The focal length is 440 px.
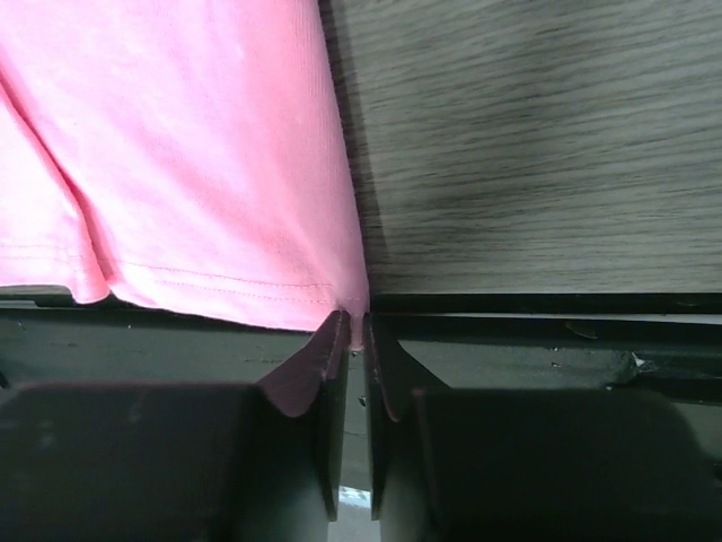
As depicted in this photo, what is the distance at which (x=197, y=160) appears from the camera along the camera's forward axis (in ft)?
0.457

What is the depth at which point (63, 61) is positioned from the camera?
13.8cm

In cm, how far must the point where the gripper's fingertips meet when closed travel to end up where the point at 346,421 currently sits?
7.1

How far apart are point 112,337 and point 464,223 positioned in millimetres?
210

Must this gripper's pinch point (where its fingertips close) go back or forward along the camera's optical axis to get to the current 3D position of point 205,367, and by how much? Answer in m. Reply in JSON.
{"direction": "forward", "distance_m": 0.072}

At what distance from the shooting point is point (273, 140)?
0.124 metres

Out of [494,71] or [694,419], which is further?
[694,419]

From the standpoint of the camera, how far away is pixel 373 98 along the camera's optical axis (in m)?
0.111

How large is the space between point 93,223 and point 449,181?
143 mm

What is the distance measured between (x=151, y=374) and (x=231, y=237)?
0.462ft

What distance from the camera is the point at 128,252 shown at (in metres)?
0.177

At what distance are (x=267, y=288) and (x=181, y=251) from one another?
3.7 cm

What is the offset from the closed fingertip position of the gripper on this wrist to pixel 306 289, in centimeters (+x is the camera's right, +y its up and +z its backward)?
(-1.7, 1.1, -0.4)

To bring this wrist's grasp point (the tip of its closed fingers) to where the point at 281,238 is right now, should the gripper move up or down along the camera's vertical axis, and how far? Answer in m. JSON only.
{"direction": "up", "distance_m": 0.028}

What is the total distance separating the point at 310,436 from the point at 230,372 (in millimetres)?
164

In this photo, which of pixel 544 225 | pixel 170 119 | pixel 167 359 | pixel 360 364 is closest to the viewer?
pixel 544 225

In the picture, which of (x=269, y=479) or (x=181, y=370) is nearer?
(x=269, y=479)

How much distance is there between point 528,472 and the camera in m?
0.031

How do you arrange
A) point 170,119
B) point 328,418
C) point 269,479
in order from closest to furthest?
point 269,479 → point 328,418 → point 170,119

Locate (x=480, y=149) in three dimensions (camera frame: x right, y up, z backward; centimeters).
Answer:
(2.9, 3.0, -10.9)

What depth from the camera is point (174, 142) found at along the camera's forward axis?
0.139m

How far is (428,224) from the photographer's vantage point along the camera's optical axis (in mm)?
127

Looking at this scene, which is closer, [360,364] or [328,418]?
[328,418]

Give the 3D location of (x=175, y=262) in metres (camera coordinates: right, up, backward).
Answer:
(-0.072, 0.003, -0.170)

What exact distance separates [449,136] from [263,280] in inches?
3.27

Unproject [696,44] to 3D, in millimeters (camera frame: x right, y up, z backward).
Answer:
(63, 42, -82)

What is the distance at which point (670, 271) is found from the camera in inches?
4.30
